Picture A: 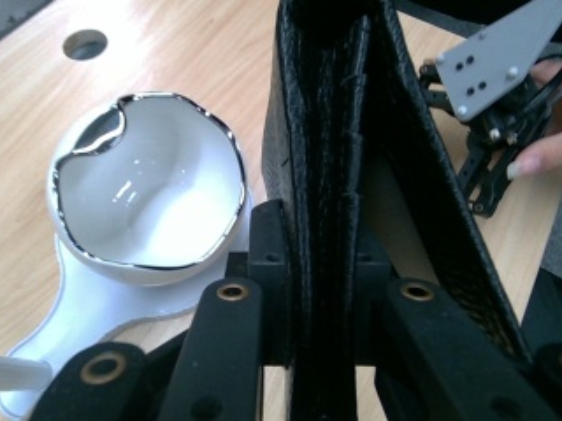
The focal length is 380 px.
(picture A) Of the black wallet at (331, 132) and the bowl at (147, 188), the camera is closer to the black wallet.
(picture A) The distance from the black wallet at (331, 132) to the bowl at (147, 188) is 26.9 cm.
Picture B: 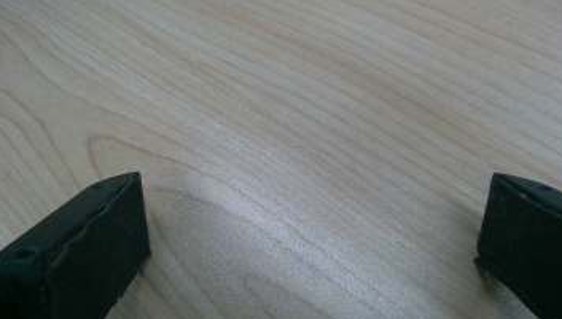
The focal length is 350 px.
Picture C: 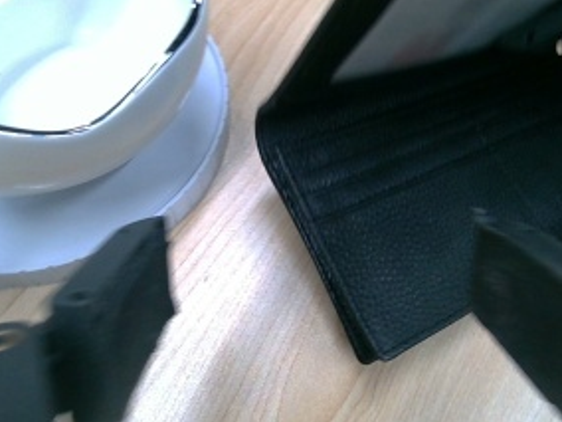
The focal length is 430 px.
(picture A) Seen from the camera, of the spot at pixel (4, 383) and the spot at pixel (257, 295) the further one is the spot at pixel (4, 383).
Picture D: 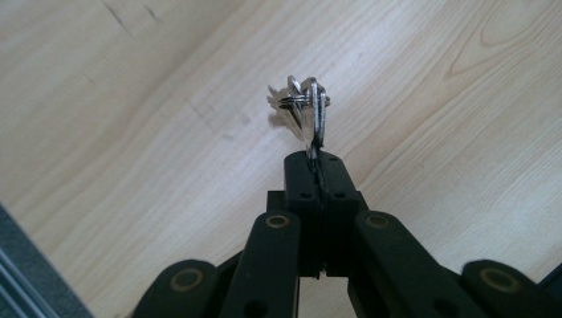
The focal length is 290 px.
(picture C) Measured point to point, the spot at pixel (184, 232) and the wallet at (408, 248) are 9.2 cm apart.
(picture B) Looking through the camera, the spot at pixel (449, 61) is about 12.5 cm away.
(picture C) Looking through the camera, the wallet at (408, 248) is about 16.7 cm away.
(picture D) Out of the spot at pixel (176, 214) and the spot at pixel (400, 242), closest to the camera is the spot at pixel (400, 242).
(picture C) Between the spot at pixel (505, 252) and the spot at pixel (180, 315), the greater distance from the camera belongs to the spot at pixel (180, 315).
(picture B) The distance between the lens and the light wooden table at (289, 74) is 12.2 cm.
